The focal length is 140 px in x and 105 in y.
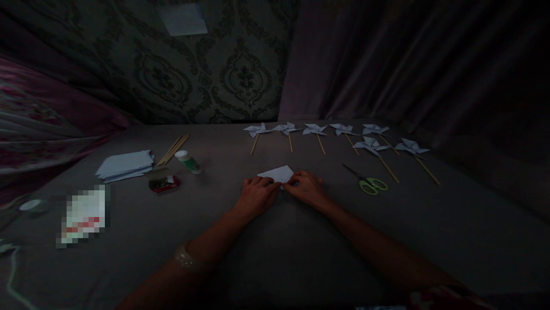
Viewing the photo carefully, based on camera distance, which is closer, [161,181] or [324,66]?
[161,181]

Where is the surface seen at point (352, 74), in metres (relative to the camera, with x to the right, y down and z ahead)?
(0.304, -0.414, 0.514)

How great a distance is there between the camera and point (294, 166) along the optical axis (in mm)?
421

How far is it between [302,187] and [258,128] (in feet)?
1.294

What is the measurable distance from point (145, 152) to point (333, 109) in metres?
0.800

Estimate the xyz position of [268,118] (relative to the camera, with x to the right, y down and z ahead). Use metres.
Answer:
(-0.014, -0.300, 0.780)

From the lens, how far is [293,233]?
10.93 inches

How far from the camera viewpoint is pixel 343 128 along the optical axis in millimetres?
584

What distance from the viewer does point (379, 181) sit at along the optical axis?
14.94 inches

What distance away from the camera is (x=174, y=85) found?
1.999ft

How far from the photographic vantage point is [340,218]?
0.262m

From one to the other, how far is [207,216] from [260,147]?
0.310 m

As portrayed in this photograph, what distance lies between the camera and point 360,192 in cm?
34.6

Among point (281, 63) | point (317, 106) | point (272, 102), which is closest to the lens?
point (281, 63)

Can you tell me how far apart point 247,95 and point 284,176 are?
22.19 inches

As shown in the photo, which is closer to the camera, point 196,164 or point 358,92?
point 196,164

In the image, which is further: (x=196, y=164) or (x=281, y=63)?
(x=281, y=63)

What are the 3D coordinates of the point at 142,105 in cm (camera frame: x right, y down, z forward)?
(-63.2, -34.8, 67.8)

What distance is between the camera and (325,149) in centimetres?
48.8

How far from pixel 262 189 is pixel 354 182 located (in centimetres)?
25.9

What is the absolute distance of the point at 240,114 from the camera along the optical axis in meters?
0.750

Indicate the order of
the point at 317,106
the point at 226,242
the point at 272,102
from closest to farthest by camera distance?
the point at 226,242 → the point at 317,106 → the point at 272,102

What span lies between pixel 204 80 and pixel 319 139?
0.596 m
